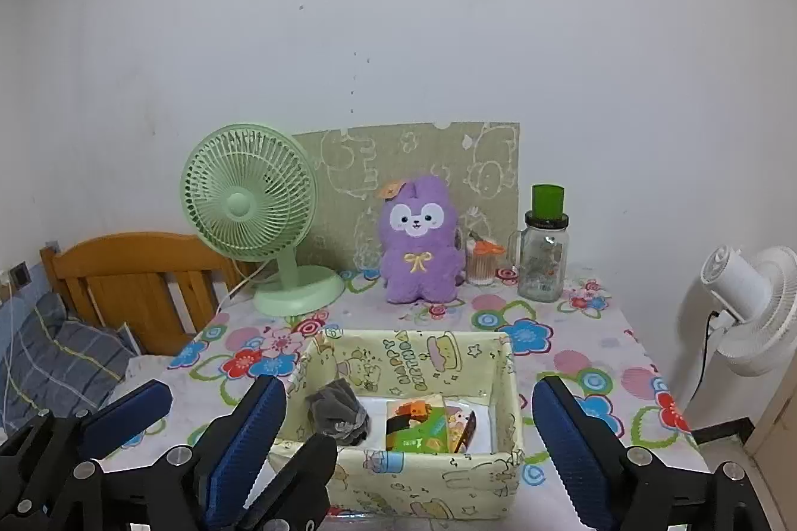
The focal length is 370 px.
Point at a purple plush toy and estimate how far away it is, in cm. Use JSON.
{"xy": [422, 263], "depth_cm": 58.5}
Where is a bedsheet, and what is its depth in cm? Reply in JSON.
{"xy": [577, 338], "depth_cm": 48.3}
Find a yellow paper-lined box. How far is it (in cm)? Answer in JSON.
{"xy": [468, 367], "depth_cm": 36.1}
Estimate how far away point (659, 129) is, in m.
0.550
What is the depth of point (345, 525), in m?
0.245
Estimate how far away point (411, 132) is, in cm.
62.4
